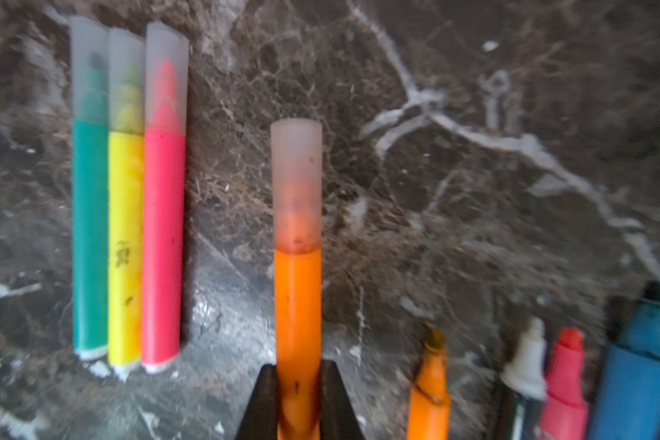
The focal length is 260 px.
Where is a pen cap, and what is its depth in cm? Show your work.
Position in the image: (87, 32)
Opposite edges: (89, 18), (89, 120)
Apparent size = 120 − 18 = 102 px
Actual size ≈ 3.9 cm
Distance = focal length × actual size / apparent size = 260 × 3.9 / 102 = 9.9 cm
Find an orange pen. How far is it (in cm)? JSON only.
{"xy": [428, 406], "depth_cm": 10.6}
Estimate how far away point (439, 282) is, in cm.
11.2
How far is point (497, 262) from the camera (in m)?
0.109
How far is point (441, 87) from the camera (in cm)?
10.3
